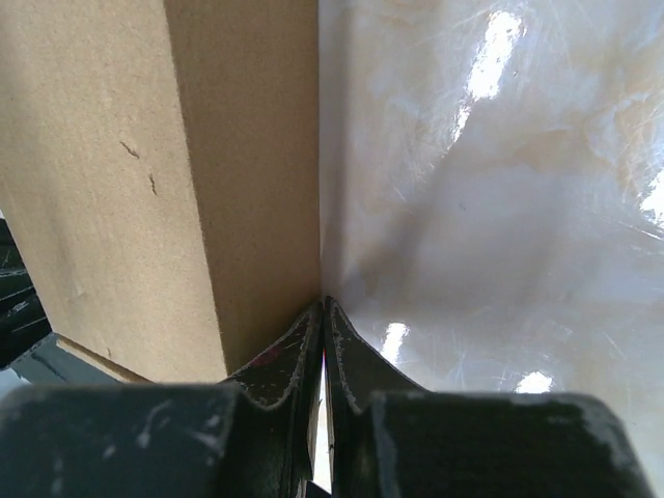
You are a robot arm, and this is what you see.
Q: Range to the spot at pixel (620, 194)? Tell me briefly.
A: 9.1 cm from the camera.
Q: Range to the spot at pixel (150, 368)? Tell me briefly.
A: 13.3 cm from the camera.
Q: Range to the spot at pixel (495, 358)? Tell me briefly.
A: 12.6 cm from the camera.
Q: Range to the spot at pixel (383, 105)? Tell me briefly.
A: 10.9 cm from the camera.
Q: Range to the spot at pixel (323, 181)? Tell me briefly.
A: 12.9 cm from the camera.
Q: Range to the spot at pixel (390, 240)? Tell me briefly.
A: 12.6 cm from the camera.
